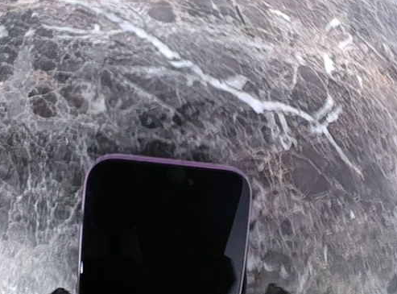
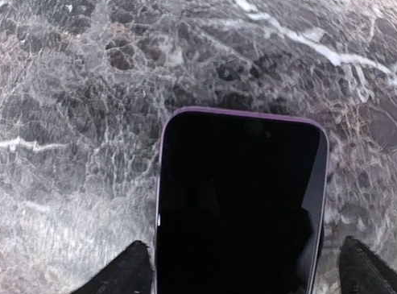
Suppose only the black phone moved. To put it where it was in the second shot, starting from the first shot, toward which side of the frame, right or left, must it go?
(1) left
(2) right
2
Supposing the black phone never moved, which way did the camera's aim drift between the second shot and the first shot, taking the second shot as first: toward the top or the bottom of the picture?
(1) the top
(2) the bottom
1
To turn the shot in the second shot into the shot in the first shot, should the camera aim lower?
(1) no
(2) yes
1
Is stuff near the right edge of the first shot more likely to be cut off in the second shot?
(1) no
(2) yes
2
